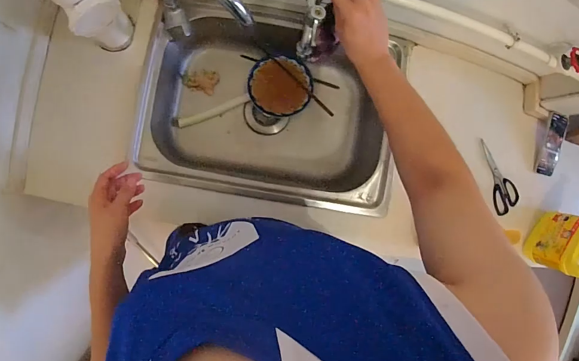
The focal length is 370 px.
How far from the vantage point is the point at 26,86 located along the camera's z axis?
61.1 cm

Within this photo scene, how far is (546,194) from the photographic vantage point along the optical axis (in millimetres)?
807

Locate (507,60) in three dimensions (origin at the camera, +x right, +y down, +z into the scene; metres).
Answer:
(0.530, -0.278, 0.731)

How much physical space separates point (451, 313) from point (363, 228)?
526 millimetres

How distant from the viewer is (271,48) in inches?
31.59

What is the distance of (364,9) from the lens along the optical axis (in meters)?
0.46

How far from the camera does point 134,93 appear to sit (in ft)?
2.22

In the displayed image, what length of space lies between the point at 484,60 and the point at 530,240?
1.520ft

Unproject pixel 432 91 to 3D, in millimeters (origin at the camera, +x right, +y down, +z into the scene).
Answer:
(319, -191, 745)

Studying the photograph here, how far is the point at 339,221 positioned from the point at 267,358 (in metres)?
0.54

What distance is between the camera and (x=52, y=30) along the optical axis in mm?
632

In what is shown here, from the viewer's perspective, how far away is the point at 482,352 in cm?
17.8

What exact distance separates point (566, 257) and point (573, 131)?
15.00 inches

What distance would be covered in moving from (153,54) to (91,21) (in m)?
0.21

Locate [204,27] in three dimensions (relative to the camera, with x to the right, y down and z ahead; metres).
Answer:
(-0.184, -0.346, 0.758)

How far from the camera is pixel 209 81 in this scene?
0.84m

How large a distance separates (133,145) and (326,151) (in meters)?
0.43

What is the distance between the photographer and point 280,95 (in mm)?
832
